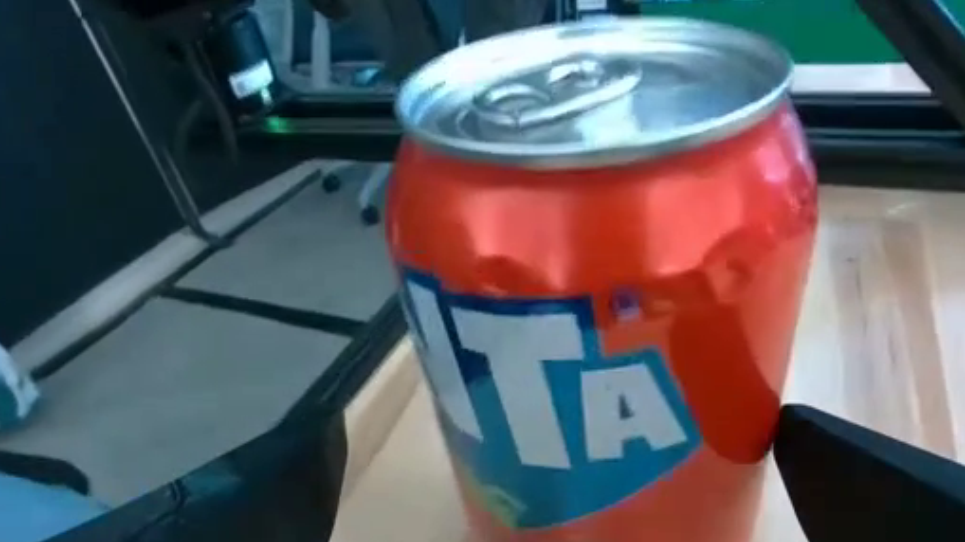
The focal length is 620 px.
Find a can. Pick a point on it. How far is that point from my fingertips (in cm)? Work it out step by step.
Where the fingertips would meet: pixel (577, 433), depth ≈ 10.9 cm
Can: pixel (607, 319), depth ≈ 8.0 cm
Forward = object depth - fingertip depth = 8.0 - 10.9 = -2.9 cm
Right of the fingertips ≈ 0.1 cm
Down from the fingertips ≈ -2.0 cm
Distance = √(forward² + right² + down²) = √((-2.9)² + 0.1² + (-2.0)²) = 3.5 cm
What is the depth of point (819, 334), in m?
0.217
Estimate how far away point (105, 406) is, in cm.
154.2
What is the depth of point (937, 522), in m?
0.072
